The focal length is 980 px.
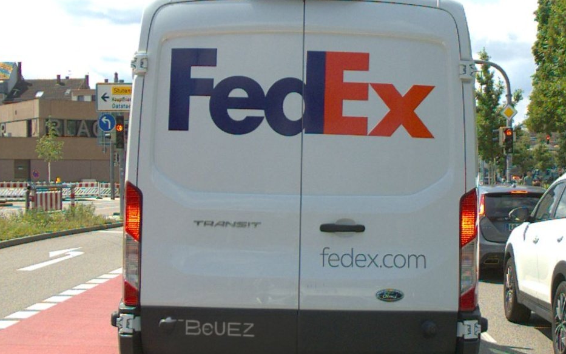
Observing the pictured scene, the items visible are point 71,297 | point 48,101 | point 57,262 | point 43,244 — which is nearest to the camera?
point 71,297

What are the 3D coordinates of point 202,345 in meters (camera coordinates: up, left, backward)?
(-0.85, 0.43, -5.21)

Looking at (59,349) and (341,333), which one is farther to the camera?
(59,349)

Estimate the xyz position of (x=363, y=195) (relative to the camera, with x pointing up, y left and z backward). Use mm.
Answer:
(-93, -427, -5160)

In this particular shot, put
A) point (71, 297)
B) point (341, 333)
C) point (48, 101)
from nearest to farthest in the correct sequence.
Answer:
point (341, 333) → point (71, 297) → point (48, 101)

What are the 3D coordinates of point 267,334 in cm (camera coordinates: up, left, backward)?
(-79, 8, -513)

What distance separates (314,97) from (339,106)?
0.14 m

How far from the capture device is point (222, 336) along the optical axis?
5.14 m

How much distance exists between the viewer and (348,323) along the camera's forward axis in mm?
5069

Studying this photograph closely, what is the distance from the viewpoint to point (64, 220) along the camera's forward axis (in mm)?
25490

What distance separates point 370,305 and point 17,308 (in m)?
7.43

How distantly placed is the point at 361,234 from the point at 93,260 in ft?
44.5

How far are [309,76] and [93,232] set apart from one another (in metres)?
21.8

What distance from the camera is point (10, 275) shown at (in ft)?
49.2

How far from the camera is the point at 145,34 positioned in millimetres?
5191

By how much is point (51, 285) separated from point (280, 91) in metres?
9.47

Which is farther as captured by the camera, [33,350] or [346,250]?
[33,350]

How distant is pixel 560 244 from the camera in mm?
8773

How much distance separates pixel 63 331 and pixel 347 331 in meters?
5.45

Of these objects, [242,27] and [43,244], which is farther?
[43,244]

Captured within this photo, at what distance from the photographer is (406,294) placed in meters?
5.09

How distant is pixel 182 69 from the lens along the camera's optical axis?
5.29m

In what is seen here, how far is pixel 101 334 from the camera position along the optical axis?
9.61 metres
